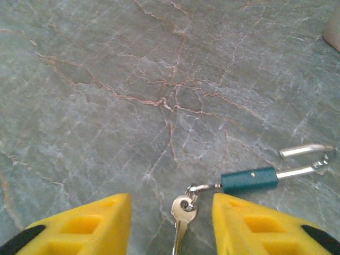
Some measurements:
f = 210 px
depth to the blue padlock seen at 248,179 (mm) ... 104
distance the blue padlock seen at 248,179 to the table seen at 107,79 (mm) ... 130
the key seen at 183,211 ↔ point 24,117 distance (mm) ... 154
